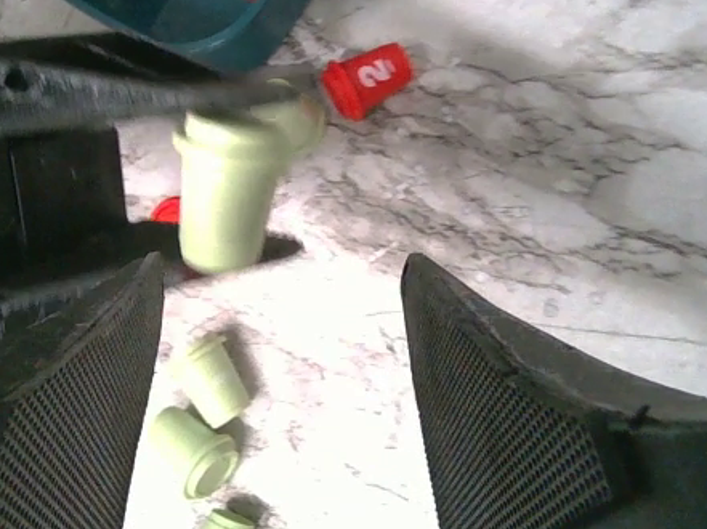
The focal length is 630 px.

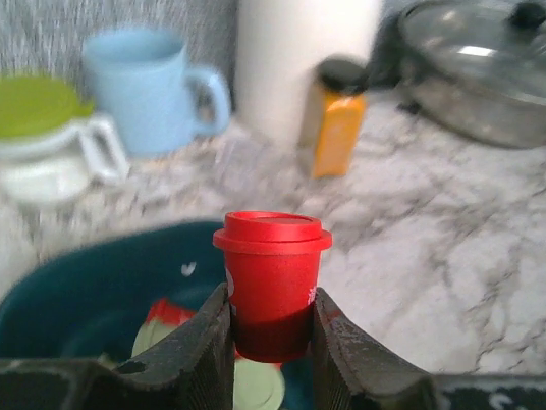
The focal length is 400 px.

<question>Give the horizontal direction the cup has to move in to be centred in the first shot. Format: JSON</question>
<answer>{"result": "right"}</answer>
